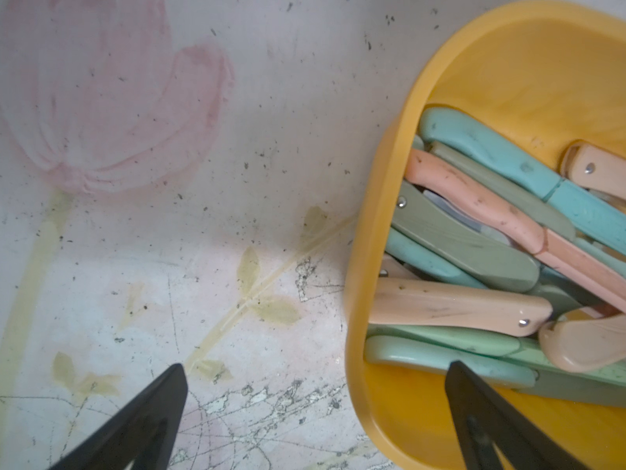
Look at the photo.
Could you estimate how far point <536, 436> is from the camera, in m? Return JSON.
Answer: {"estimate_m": 0.062}
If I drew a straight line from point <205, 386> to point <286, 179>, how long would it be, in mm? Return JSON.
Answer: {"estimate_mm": 124}
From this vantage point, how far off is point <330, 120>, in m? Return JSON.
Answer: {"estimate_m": 0.144}
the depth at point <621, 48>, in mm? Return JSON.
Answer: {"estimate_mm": 85}
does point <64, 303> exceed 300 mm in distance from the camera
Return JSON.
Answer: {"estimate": false}
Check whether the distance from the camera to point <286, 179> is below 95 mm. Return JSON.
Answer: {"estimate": false}
